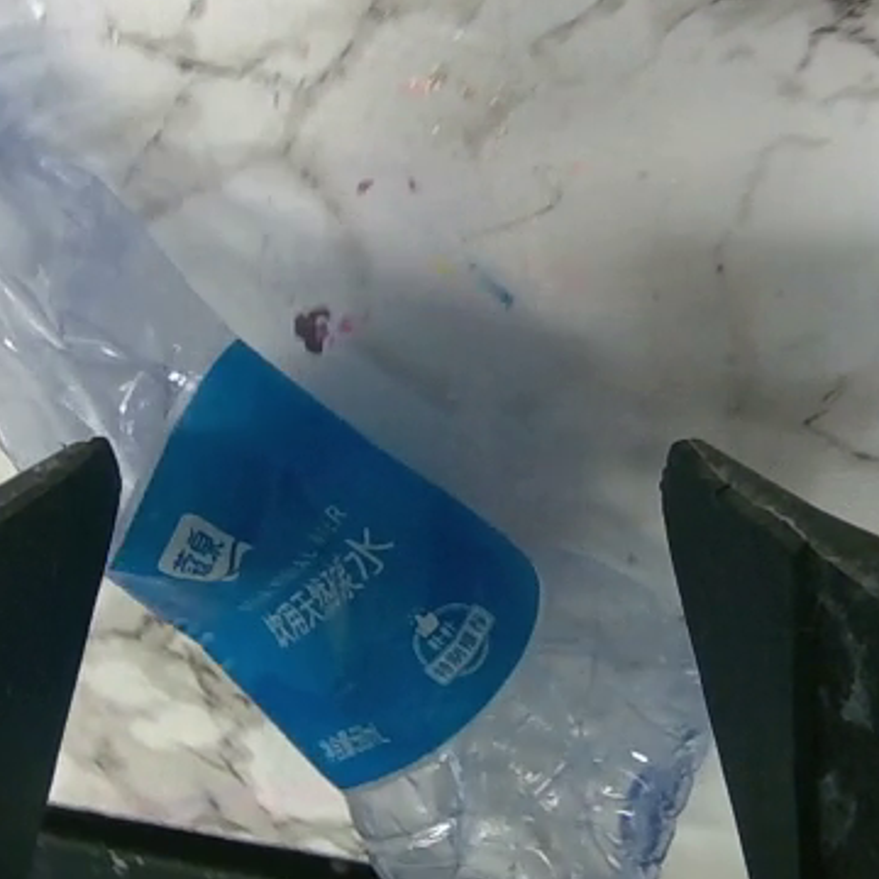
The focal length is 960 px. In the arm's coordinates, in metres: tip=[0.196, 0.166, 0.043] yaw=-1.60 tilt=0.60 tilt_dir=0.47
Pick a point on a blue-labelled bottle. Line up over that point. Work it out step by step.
Blue-labelled bottle: pixel (501, 709)
Going straight down, the gripper lands at: (387, 464)
Error right in the image ~ 0.018 m
Error up in the image ~ -0.043 m
Image right, in the arm's axes = (cos(yaw), sin(yaw)) = (cos(-1.60), sin(-1.60)) = (-0.029, -1.000)
Image up, in the arm's axes = (-sin(yaw), cos(yaw)) = (1.000, -0.029)
Move = error right * image right + error up * image up = 0.018 * (-0.029, -1.000) + (-0.043) * (1.000, -0.029) = (-0.044, -0.017) m
Target = tip + move = (0.196, 0.166) + (-0.044, -0.017) = (0.152, 0.149) m
Length of the move = sqrt((-0.044)**2 + (-0.017)**2) = 0.047 m
Lined up before moving (within 0.02 m)? 0.047 >= 0.02, so no
